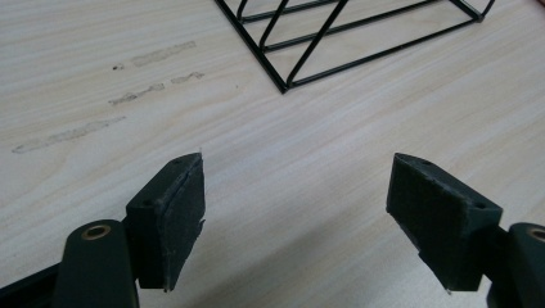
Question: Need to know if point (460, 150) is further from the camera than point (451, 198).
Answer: Yes.

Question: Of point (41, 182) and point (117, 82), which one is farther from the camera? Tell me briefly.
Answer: My answer is point (117, 82).

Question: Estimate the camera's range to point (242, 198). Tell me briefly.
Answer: Around 13.1 cm.

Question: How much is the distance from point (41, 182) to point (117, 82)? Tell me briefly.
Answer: Somewhere around 6.3 cm.

